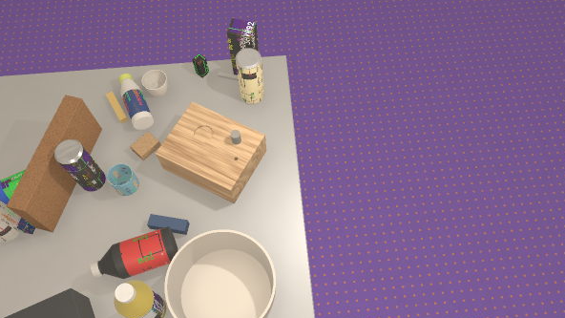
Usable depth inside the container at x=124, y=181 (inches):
1.8 in
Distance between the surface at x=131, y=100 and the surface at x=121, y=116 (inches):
1.8 in
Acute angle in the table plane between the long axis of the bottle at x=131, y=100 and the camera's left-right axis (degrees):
65°
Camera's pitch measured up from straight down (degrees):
28°
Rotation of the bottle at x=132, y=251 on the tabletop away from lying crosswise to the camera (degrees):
19°
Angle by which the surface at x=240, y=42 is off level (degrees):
90°
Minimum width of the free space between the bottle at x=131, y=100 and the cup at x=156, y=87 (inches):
0.4 in
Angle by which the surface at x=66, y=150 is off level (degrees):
0°
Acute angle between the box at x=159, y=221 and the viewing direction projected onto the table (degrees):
79°
